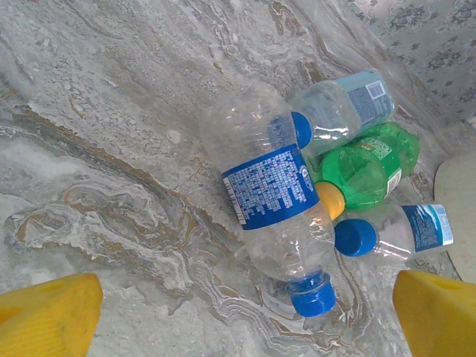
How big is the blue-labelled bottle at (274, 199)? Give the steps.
Real size ≈ 15.4 cm
Edges: (235, 95), (317, 314)
Size in pixels = √((317 - 235)² + (314 - 95)²) = 234 px
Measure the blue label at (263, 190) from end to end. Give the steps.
Real size ≈ 5.3 cm
Edges: (233, 203), (308, 173)
Size in pixels = √((308 - 233)² + (203 - 173)²) = 81 px
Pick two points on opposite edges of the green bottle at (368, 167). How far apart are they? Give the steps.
Real size ≈ 5.4 cm
Edges: (353, 140), (385, 196)
Size in pixels = √((385 - 353)² + (196 - 140)²) = 64 px
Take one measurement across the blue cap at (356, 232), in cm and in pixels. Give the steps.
Real size ≈ 2.9 cm
Edges: (356, 219), (356, 256)
Size in pixels = 256 - 219 = 37 px
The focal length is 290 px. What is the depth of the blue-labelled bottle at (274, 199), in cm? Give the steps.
Depth = focal length × real size / size in pixels = 290 × 15.4 / 234 = 19.1 cm
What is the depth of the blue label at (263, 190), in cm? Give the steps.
Depth = focal length × real size / size in pixels = 290 × 5.3 / 81 = 19.0 cm
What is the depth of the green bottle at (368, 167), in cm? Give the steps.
Depth = focal length × real size / size in pixels = 290 × 5.4 / 64 = 24.5 cm
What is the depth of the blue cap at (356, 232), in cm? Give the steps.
Depth = focal length × real size / size in pixels = 290 × 2.9 / 37 = 22.7 cm
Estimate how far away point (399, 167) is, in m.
0.253
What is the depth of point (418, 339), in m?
0.081
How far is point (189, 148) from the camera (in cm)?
21.2
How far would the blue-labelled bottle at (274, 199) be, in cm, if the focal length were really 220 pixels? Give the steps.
Depth = focal length × real size / size in pixels = 220 × 15.4 / 234 = 14.5 cm
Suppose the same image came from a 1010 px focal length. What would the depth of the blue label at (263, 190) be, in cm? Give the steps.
Depth = focal length × real size / size in pixels = 1010 × 5.3 / 81 = 66.1 cm
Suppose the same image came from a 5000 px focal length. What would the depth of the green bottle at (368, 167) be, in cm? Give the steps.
Depth = focal length × real size / size in pixels = 5000 × 5.4 / 64 = 421.9 cm
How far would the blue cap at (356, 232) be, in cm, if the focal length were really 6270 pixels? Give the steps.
Depth = focal length × real size / size in pixels = 6270 × 2.9 / 37 = 491.4 cm
